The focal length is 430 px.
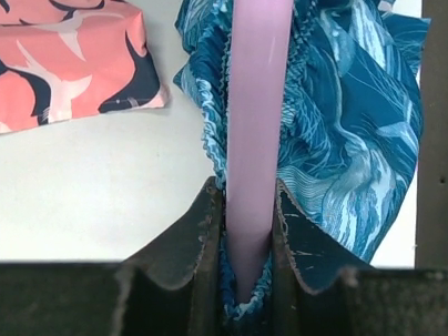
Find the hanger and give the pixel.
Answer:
(262,36)

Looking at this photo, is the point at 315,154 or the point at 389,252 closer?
the point at 315,154

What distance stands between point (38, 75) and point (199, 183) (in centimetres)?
21.5

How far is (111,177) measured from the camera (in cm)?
46.4

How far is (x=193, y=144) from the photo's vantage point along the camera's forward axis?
0.432 meters

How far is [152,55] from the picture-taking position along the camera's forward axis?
440 mm

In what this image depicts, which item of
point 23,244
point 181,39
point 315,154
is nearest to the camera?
point 315,154

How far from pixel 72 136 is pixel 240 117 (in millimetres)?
419

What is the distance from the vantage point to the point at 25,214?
0.502 meters

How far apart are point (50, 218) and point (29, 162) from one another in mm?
68

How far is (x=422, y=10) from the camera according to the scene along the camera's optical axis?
1.181ft

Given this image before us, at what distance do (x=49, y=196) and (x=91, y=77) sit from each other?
0.142 metres

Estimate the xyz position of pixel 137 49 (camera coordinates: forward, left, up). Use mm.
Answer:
(391, 77, 108)

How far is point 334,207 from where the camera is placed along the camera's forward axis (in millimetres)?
183

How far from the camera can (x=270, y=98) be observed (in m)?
0.089

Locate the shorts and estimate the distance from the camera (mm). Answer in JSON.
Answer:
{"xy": [362, 113], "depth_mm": 201}

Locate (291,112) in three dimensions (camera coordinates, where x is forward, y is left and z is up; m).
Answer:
(0.161, -0.025, 0.021)

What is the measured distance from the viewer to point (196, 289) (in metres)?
0.066

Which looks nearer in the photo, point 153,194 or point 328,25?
point 328,25
